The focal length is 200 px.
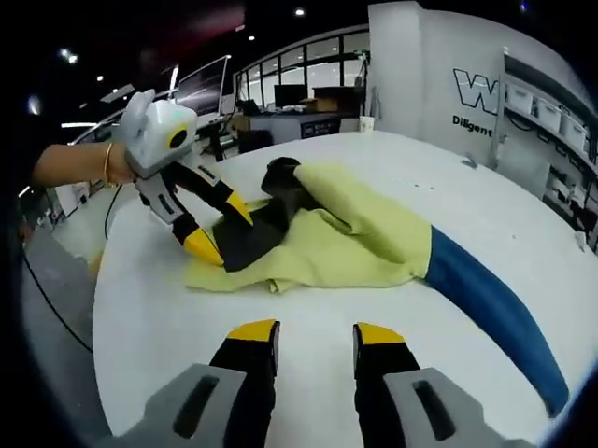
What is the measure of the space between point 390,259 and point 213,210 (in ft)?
0.902

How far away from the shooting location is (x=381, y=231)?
201mm

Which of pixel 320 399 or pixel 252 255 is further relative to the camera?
pixel 252 255

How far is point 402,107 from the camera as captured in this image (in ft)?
6.186

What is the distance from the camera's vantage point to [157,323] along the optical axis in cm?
13.7

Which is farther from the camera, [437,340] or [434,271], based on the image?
[434,271]

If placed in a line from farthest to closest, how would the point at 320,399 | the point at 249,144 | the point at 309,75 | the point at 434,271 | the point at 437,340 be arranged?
the point at 309,75
the point at 249,144
the point at 434,271
the point at 437,340
the point at 320,399

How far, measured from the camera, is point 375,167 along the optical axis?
1.412 ft

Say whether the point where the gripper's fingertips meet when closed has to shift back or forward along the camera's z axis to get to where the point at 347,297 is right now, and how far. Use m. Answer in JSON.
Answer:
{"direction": "forward", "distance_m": 0.043}

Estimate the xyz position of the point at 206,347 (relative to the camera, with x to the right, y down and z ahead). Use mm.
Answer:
(-85, 94, 127)

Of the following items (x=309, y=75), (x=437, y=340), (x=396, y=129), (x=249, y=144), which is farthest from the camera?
(x=309, y=75)

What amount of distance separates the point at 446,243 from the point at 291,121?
2235 millimetres

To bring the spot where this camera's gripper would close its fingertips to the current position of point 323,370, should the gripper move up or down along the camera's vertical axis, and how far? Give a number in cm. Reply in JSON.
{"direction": "down", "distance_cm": 4.3}

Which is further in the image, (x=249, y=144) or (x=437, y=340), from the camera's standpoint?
(x=249, y=144)

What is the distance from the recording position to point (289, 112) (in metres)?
2.065

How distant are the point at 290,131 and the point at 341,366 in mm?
2356

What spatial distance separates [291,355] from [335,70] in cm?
419.9

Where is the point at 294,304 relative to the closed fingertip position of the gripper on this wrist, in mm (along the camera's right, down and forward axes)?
(-24, 6, 38)

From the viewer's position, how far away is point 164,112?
4.76 inches

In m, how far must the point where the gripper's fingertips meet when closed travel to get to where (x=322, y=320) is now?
0.029

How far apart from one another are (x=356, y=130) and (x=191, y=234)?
103.60 inches

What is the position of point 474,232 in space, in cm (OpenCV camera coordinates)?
(26.0, -0.2, 23.4)

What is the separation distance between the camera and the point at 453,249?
177mm

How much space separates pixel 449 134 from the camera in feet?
5.691

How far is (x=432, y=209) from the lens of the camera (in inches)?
11.22

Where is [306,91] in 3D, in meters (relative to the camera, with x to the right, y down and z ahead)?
(-0.060, -2.206, 2.461)

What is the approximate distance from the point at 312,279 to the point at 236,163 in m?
0.444
